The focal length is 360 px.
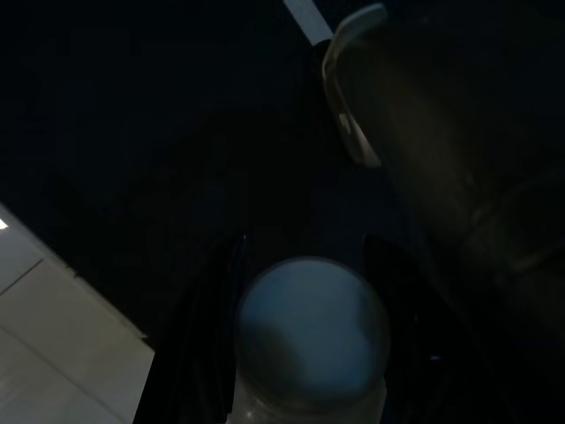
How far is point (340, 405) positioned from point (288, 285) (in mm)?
29

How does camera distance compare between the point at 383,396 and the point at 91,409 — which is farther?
the point at 91,409

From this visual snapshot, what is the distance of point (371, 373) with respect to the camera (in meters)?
0.08

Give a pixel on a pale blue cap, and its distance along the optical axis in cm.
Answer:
(312, 331), 8.4 cm

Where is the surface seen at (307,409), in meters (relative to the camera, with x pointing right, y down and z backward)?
(0.005, 0.042, -0.076)

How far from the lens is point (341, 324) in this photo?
0.276 feet

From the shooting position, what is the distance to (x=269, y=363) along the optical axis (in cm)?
8.1

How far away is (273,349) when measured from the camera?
3.23 inches

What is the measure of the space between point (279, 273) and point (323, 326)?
1.7cm

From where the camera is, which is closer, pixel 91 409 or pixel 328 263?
pixel 328 263

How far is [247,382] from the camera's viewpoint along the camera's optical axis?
0.260 ft

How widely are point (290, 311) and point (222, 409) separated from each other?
0.03 metres

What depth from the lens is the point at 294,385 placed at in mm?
78

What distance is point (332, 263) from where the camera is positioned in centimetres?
9.4

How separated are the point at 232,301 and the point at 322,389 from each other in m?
0.03

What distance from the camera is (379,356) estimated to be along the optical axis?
81mm

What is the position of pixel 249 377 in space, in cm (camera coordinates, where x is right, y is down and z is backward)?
(-0.8, 3.7, -7.9)
